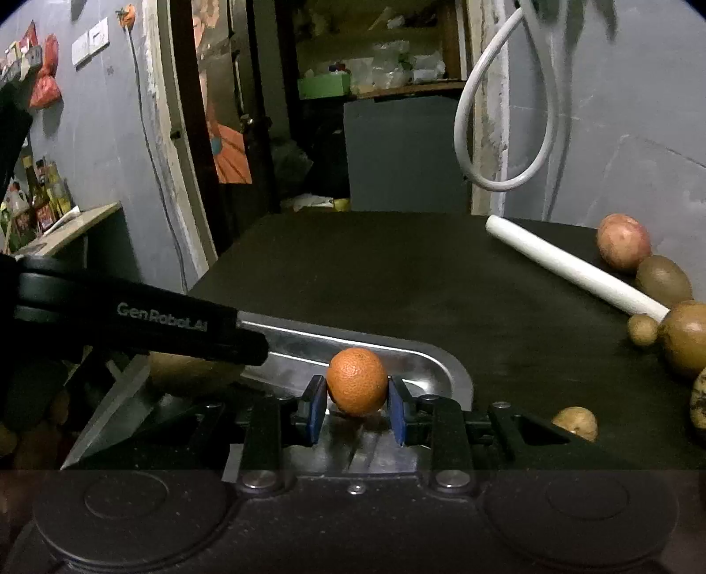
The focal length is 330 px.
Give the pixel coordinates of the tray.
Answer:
(423, 358)

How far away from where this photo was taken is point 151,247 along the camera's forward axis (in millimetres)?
818

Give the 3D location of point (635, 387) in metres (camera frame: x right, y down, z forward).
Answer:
(0.188, 0.056, 0.158)

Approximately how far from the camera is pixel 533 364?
192 millimetres

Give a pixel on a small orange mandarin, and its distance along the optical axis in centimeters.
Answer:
(357,387), 13.6 centimeters

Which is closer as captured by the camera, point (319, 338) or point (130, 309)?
point (130, 309)

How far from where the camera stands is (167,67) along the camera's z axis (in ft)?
1.785

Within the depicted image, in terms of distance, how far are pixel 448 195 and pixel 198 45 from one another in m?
1.395

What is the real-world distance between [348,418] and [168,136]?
79.8 centimetres

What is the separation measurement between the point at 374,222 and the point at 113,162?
80.6cm

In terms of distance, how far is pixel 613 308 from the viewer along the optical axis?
22.3 cm

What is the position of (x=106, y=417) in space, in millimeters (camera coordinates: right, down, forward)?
(-160, 72, 157)

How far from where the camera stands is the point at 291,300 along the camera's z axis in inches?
10.73

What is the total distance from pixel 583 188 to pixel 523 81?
238 millimetres

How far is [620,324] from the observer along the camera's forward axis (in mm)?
207

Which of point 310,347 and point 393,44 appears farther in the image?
point 393,44

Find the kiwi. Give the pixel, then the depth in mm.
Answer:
(190,373), 160 mm

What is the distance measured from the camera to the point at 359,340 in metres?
0.203

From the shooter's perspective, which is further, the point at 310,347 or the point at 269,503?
the point at 310,347

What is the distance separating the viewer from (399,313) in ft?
0.806
